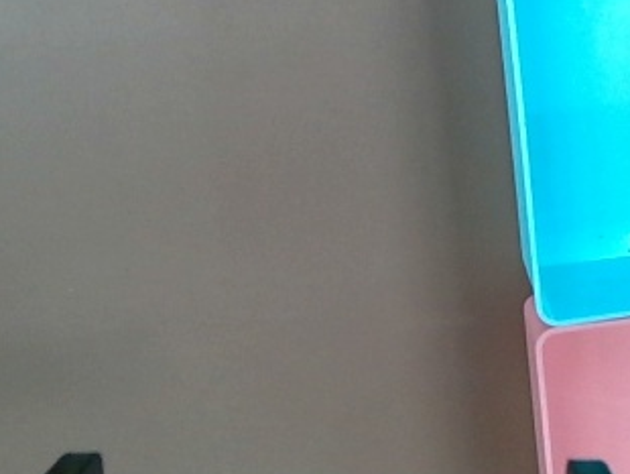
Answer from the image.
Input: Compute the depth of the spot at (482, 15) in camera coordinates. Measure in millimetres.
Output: 555 millimetres
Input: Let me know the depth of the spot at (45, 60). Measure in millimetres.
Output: 588 millimetres
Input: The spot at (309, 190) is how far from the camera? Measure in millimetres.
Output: 595 millimetres
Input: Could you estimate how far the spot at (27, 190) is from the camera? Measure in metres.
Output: 0.612 metres
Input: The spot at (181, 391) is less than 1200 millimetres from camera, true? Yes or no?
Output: Yes
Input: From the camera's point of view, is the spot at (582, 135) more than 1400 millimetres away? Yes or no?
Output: No
